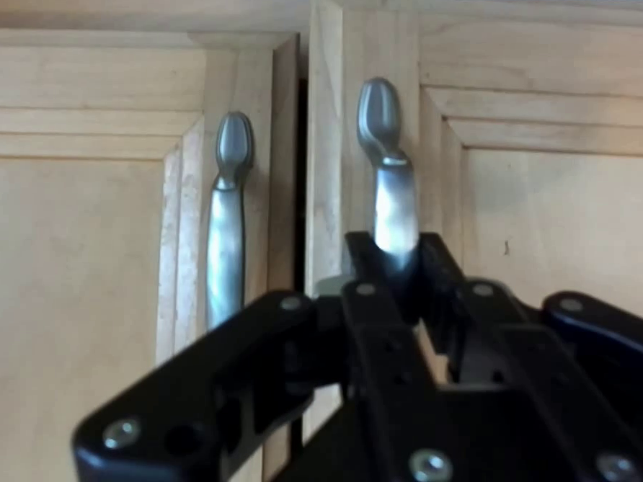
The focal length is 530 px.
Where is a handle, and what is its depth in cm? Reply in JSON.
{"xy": [234, 135], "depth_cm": 20.7}
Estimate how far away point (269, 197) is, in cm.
21.0
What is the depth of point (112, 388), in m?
0.214
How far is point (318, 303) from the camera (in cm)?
13.0
